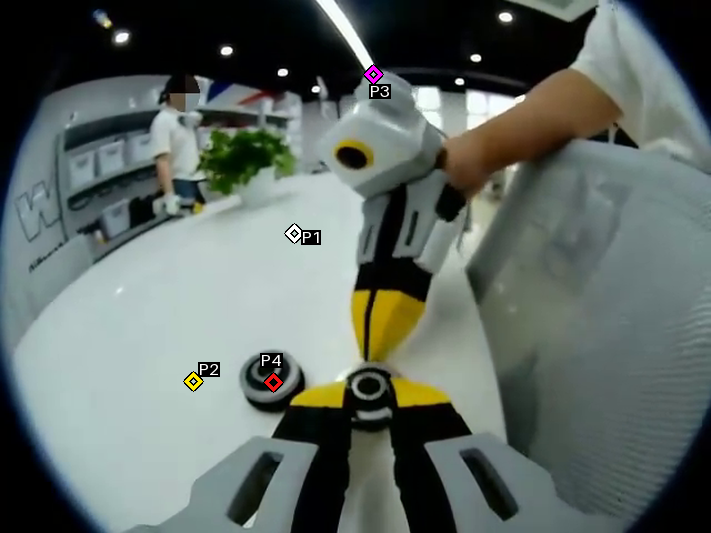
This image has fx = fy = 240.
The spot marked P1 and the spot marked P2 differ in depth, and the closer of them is the spot marked P2.
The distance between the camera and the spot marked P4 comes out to 12.3 centimeters.
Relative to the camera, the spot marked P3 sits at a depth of 11.6 centimeters.
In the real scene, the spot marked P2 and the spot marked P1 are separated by 32.8 centimeters, point to point.
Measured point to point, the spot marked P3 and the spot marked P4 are 20.6 centimeters apart.
